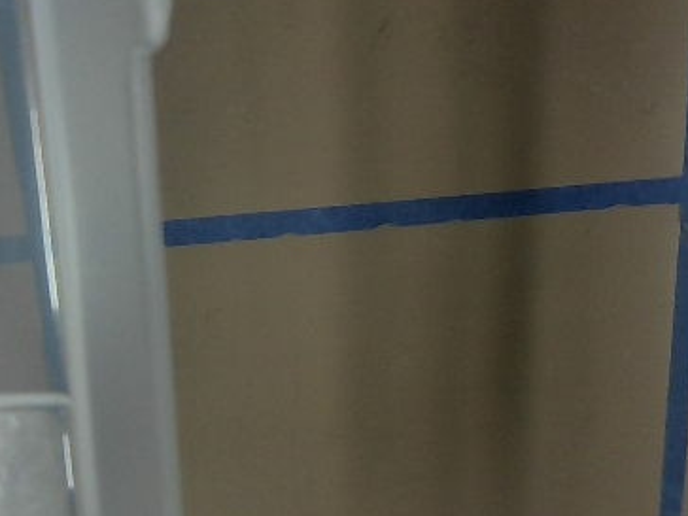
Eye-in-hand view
Input: What's the as-the-crow-flies distance from the surface at (322, 382) to the surface at (507, 208)? Report lengths in centimetres. Round it.
Output: ~10 cm
Input: Find the depth of the surface at (541, 286). Report lengths in centimetres. Round it.
Output: ~34 cm
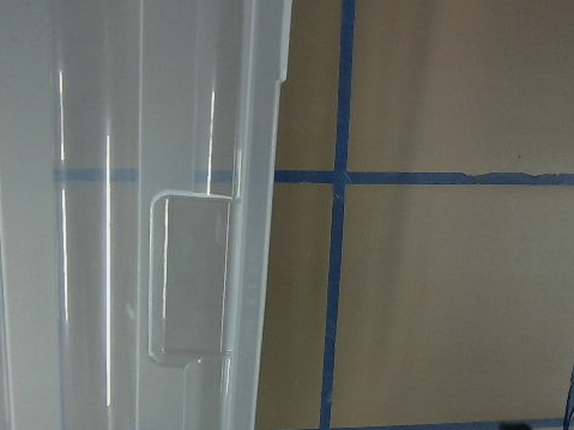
Input: What's the as-the-crow-flies distance from the surface at (388, 237) to the surface at (194, 271)? Report lengths in centimetres. Round it.
Output: ~16 cm
Input: Find the depth of the surface at (573, 30). Report lengths in centimetres. Round it.
Output: ~44 cm
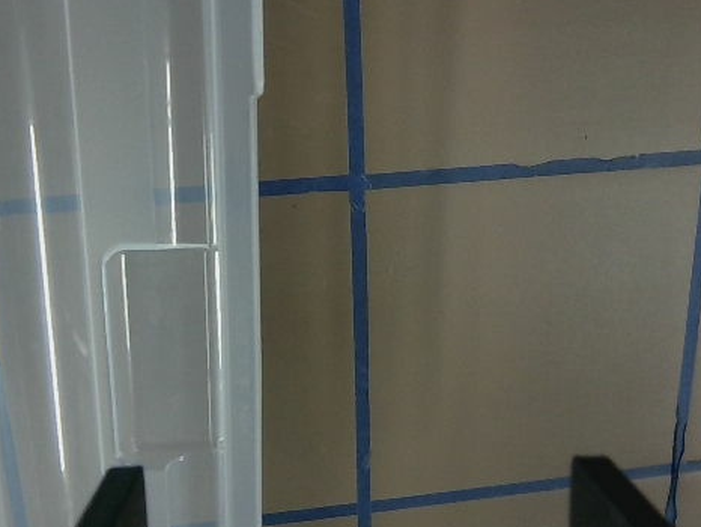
Input: What's the as-the-crow-flies distance from the surface at (396, 315) to the surface at (342, 413)? Report lengths in centimetres. Round it.
Output: ~8 cm
Input: Find the depth of the surface at (342, 413). Report lengths in centimetres. Round it.
Output: ~49 cm
